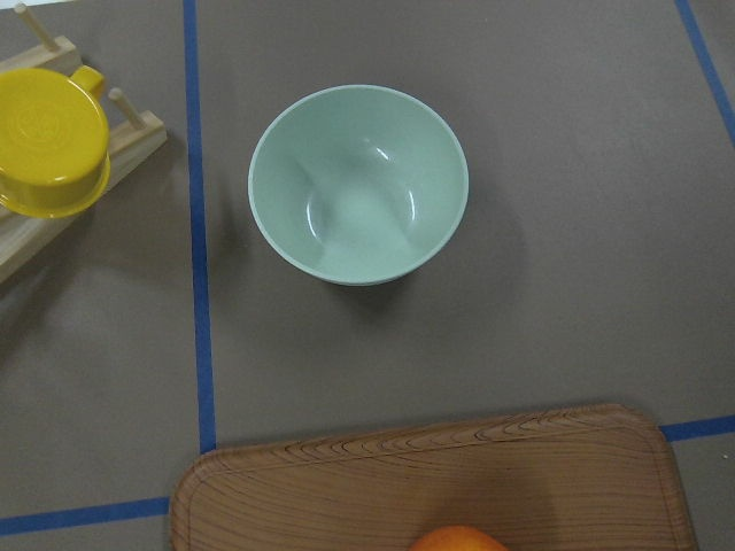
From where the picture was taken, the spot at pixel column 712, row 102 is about 40.2 centimeters away.
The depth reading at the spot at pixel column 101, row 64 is 42.2 centimeters.
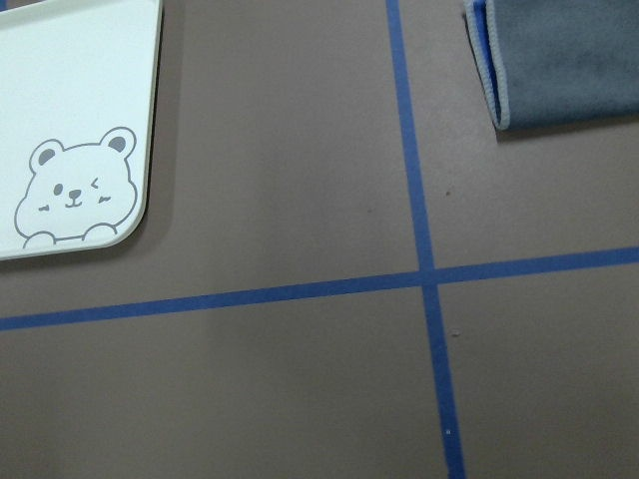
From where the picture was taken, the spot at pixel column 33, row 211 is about 38.9 centimeters away.
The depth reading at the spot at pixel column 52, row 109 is 42.2 centimeters.
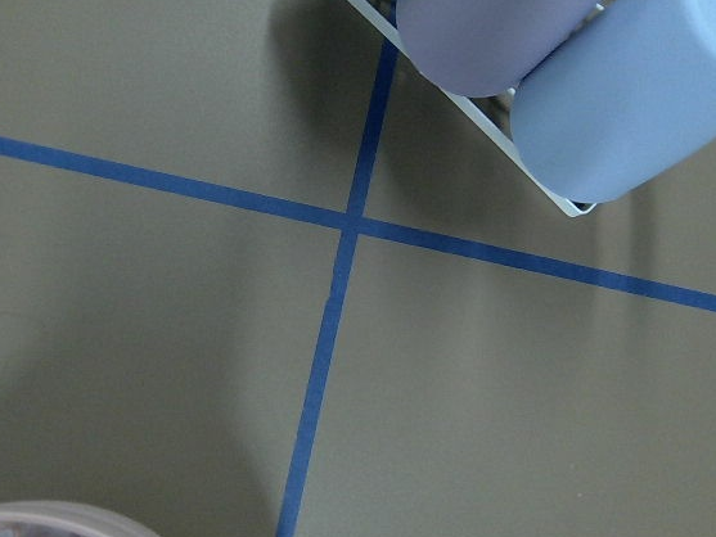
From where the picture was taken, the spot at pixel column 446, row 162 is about 35.2 centimeters away.
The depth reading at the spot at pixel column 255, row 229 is 34.0 centimeters.
